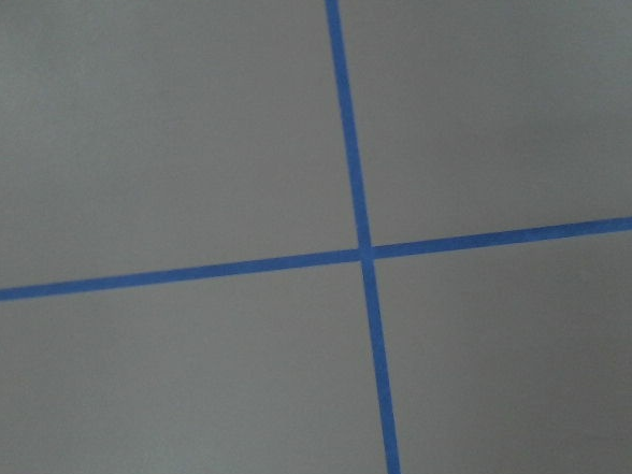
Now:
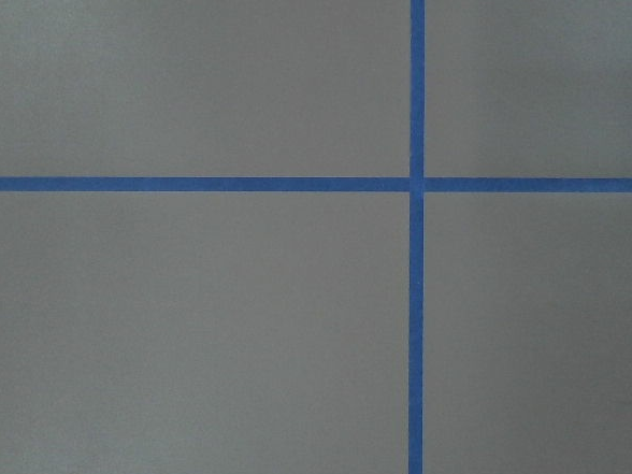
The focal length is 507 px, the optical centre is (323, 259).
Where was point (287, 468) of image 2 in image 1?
out of view
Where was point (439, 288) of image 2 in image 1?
[399, 346]
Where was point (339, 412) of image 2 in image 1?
[321, 471]
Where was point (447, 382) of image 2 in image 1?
[418, 433]
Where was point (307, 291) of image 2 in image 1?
[279, 362]
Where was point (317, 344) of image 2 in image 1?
[294, 410]
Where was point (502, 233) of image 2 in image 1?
[452, 289]
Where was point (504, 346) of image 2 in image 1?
[468, 394]
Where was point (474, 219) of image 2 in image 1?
[424, 279]
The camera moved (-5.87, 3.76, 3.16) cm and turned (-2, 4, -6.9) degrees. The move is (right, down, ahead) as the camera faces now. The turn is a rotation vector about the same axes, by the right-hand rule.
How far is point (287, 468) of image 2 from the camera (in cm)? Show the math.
Same point in image 1: out of view, so can't triangulate
Depth ≈ 36.4 cm
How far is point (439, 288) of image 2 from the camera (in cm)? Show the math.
Same point in image 1: (399, 346)
Lens distortion: small
Without the rotation = (399, 346) rotated by (2, -4, 6.9) degrees = (353, 334)
Disparity in x = 353 - 439 = -86 px
Pixels from centre = 353 - 323 = 30 px
Depth = (focal length * move right - pixels from centre * move ahead) / disparity = (507 * (-5.87) - 30 * 3.16) / (-86) = (-2976.09 - 94.8) / (-86) = -3070.89 / (-86) = 35.7 cm
